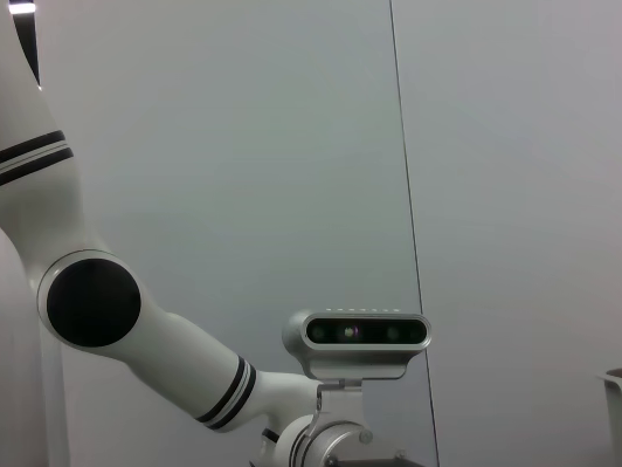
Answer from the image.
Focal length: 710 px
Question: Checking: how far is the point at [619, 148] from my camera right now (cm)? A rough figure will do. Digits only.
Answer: 82

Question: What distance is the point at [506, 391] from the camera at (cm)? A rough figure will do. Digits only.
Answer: 80

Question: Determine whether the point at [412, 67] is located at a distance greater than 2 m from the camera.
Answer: no

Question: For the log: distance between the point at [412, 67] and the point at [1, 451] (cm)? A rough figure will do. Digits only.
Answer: 130

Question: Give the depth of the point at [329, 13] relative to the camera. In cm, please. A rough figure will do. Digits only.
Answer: 81

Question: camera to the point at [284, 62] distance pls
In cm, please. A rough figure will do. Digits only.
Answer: 80

